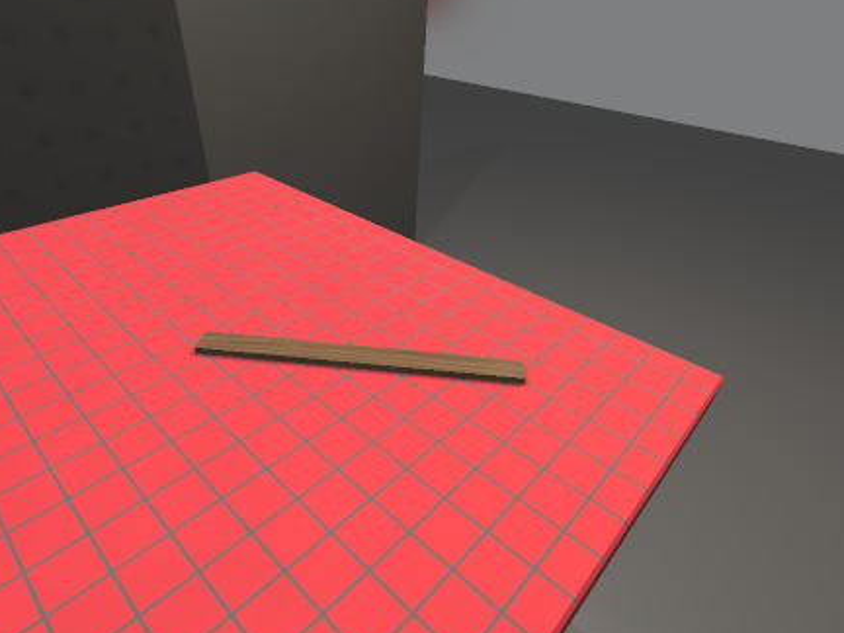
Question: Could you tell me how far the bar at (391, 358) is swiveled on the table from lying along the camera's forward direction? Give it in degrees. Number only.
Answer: 88

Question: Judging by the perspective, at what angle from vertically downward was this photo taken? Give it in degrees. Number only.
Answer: 56

